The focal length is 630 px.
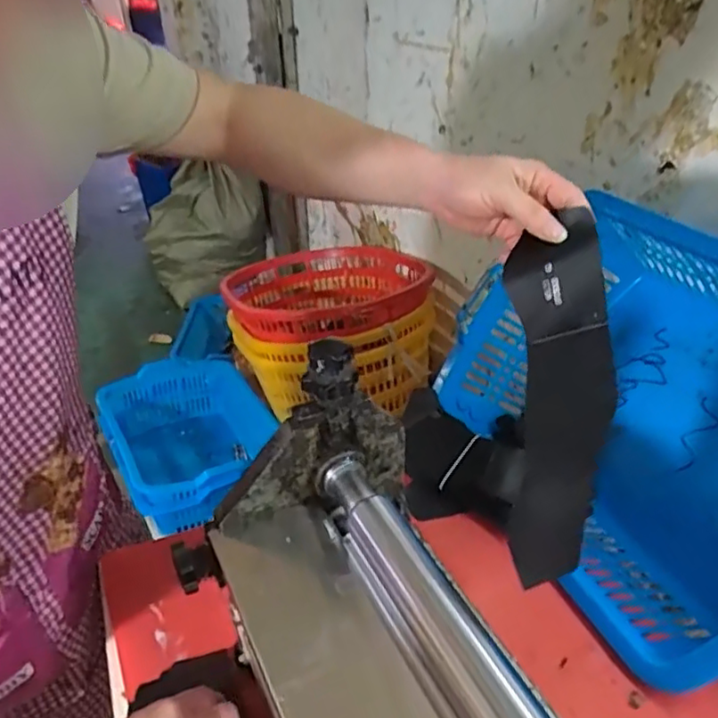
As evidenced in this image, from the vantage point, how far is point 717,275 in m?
0.77

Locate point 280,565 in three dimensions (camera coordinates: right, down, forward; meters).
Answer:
(-0.064, 0.168, 0.517)

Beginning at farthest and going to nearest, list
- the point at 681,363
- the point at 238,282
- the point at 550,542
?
1. the point at 238,282
2. the point at 681,363
3. the point at 550,542

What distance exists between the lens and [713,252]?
27.56 inches

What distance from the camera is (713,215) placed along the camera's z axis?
79.9 centimetres

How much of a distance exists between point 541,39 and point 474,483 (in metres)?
0.72

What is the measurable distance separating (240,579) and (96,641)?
343 millimetres

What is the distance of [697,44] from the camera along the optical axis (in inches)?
30.31

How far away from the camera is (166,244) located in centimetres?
279.5

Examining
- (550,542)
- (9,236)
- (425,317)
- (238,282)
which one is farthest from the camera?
(238,282)

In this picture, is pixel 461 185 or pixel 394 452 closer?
pixel 461 185

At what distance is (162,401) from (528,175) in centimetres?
153.2

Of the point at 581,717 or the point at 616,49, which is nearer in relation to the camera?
the point at 581,717

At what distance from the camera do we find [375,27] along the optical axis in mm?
1464

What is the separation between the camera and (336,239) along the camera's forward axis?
1.80 metres

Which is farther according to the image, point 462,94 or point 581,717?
point 462,94

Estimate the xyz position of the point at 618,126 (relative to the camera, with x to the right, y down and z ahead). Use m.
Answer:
(0.371, -0.331, 0.903)

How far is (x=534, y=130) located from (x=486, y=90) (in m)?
0.17

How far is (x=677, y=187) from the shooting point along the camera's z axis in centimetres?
84.0

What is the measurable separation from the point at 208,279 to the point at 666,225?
2350mm

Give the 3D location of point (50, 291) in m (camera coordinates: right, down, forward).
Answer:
(-0.257, -0.056, 0.527)

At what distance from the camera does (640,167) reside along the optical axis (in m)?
0.88

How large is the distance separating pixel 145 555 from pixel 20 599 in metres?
0.19
